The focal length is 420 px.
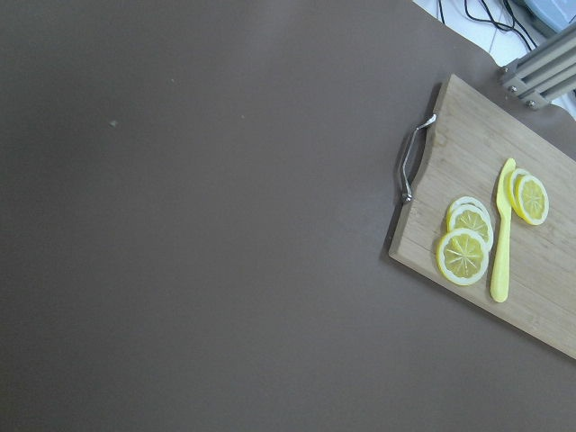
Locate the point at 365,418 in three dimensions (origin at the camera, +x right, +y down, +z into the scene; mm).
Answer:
(70, 182, 380)

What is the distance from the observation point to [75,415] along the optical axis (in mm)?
301

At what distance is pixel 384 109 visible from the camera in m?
0.47

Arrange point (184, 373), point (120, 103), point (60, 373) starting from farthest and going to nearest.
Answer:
point (120, 103) > point (184, 373) > point (60, 373)

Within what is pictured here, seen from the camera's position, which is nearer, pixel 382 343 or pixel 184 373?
pixel 184 373

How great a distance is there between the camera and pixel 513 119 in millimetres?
514

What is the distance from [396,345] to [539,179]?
280mm

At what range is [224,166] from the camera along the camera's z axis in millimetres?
385

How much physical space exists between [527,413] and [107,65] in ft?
1.79

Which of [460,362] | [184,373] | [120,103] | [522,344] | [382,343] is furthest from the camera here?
[522,344]

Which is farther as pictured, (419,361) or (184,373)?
(419,361)

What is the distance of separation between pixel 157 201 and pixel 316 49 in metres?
0.24

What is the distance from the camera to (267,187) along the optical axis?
0.40m

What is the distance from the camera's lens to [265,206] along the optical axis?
15.36 inches

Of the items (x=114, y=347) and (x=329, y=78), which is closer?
(x=114, y=347)

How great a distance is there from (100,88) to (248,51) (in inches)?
5.80

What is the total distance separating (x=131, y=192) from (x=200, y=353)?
145 millimetres

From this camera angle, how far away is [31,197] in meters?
0.32

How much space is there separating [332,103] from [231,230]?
179 millimetres

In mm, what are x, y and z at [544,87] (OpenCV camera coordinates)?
(315, -161, 514)

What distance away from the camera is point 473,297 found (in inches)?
17.08

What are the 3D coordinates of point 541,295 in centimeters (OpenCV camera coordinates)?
(28.3, 8.6, 46.6)

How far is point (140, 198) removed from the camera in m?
0.35
